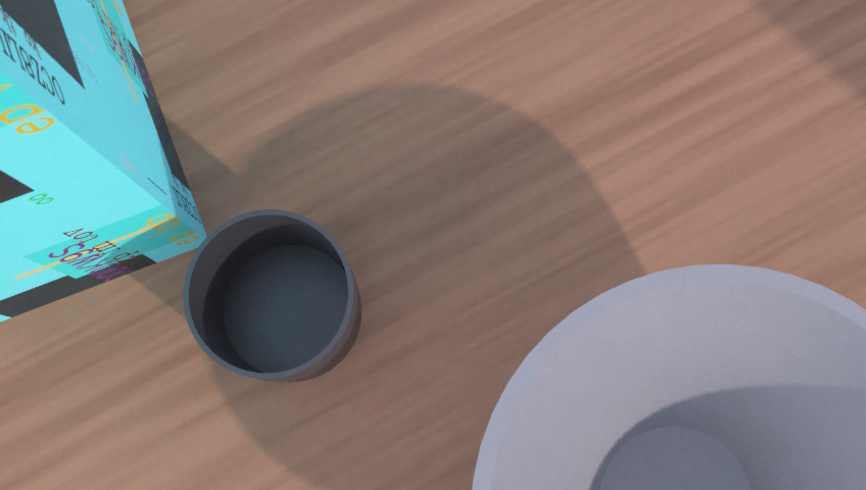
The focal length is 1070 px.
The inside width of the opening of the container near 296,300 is 0.039 metres.
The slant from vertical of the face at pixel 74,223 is 0°.
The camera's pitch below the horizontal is 80°.
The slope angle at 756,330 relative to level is 59°.
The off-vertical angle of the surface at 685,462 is 90°.
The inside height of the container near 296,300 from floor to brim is 0.041 metres.
